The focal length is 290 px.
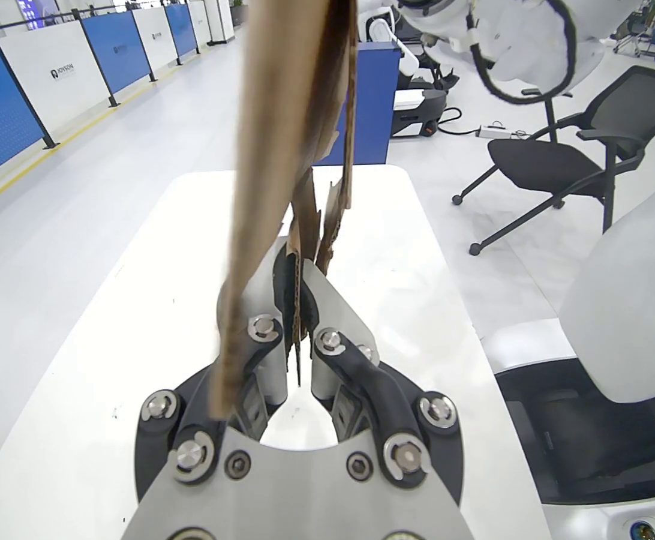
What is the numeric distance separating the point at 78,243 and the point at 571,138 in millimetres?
3733

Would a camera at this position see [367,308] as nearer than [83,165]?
Yes

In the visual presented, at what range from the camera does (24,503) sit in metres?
0.24

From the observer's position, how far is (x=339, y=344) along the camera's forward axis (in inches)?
3.43

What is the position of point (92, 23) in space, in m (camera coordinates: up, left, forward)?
(2.991, 2.816, 2.901)

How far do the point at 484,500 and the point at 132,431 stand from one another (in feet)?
1.24

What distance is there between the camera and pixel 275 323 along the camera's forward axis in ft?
0.30

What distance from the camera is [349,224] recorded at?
0.57 meters

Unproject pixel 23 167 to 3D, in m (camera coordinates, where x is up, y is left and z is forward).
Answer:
(0.980, 2.879, 2.280)

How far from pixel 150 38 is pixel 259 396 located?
590.2 centimetres

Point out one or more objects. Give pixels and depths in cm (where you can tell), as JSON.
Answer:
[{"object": "black office chair", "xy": [571, 163], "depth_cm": 129.0}, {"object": "cardboard layers", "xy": [294, 90]}]

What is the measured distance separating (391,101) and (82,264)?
187.3 centimetres

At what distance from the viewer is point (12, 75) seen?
214.4 centimetres

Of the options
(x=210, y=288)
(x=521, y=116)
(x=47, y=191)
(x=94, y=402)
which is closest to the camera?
(x=94, y=402)

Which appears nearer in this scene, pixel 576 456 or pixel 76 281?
pixel 576 456

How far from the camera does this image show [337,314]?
0.326 ft

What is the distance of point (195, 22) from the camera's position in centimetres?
505.8

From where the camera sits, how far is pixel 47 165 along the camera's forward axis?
228.9 cm
